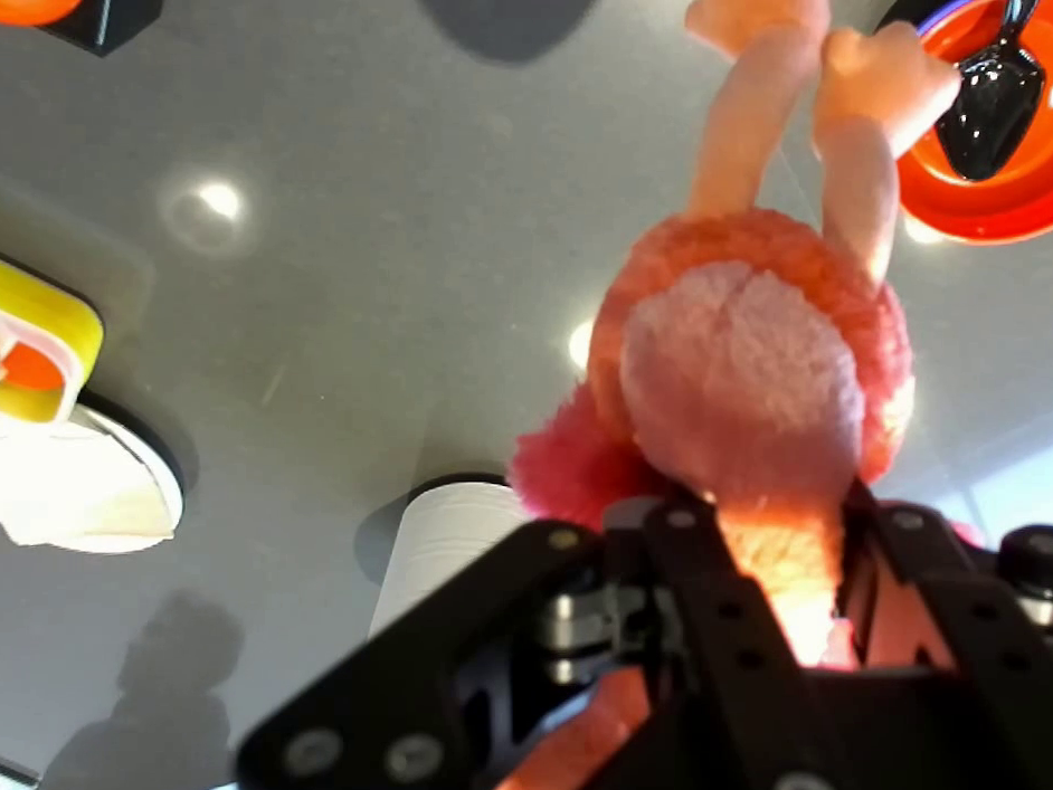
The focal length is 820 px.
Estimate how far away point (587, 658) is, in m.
0.12
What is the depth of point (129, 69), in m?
0.50
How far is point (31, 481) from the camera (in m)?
0.70
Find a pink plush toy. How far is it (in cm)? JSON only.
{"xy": [739, 403], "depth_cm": 14.5}
